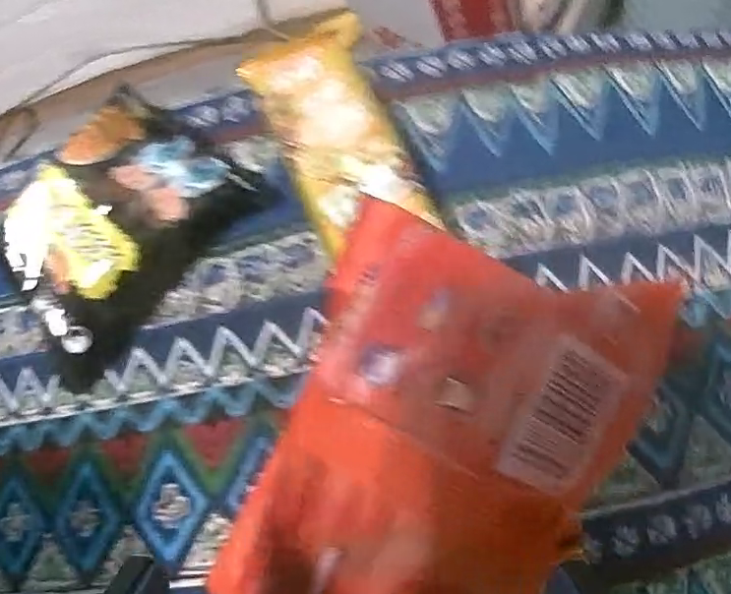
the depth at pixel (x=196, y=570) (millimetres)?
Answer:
I'd estimate 193 millimetres.
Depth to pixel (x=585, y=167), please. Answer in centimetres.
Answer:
It's about 23.8 centimetres away.
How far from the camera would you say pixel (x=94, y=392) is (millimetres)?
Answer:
Around 225 millimetres.
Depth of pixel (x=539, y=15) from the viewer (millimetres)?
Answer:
Close to 702 millimetres.
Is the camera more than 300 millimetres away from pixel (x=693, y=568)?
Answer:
No
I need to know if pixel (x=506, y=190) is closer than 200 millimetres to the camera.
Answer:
No
